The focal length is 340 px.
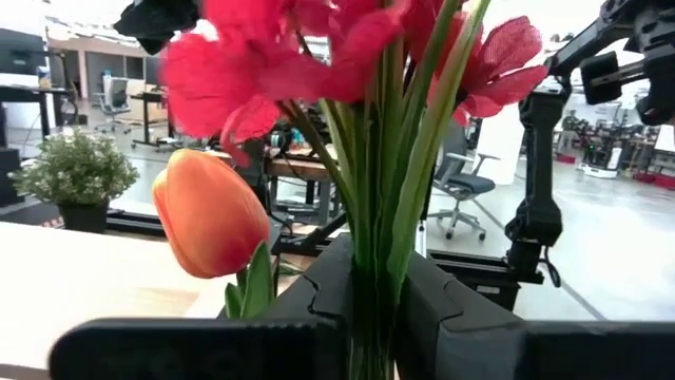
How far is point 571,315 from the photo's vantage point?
2088mm

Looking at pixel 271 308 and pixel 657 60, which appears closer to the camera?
pixel 271 308

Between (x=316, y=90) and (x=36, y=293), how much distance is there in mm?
346

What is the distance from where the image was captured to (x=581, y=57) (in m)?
0.61

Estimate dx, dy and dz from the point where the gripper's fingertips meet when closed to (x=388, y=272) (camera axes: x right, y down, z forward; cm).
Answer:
(0.2, 0.1, -2.4)

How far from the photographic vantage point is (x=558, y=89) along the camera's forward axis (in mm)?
687

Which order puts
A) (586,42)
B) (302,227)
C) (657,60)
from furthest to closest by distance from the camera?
(302,227) → (586,42) → (657,60)

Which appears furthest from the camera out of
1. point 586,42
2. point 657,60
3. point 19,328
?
point 586,42

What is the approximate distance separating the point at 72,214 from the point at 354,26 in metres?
0.79

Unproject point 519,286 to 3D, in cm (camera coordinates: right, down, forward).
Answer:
(37.6, 19.7, 71.1)

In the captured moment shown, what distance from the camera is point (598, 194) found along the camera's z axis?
472.2 cm

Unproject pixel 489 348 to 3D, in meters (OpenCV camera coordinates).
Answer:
(0.020, 0.021, 0.045)

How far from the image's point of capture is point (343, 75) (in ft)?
0.26

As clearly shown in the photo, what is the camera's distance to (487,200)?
13.814 ft

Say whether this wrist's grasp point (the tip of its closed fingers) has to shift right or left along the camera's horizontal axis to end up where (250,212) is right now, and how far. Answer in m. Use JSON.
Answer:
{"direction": "left", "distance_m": 0.038}

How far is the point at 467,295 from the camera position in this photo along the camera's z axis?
0.07 meters

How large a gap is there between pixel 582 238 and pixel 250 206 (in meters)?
4.26

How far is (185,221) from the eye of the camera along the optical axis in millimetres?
97

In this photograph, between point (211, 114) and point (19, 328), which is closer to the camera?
point (211, 114)

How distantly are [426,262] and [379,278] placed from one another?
0.01 metres

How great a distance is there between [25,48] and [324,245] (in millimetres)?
4120

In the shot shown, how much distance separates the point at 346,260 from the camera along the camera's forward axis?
0.08 m

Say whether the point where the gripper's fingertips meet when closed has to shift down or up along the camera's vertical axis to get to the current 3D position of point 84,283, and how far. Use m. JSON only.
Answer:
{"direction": "down", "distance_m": 0.064}

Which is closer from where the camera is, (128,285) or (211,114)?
(211,114)

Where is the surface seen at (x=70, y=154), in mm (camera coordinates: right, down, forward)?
(-499, -70, 625)

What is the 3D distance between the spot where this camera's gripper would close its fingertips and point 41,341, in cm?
27.0

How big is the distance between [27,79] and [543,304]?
4835 mm
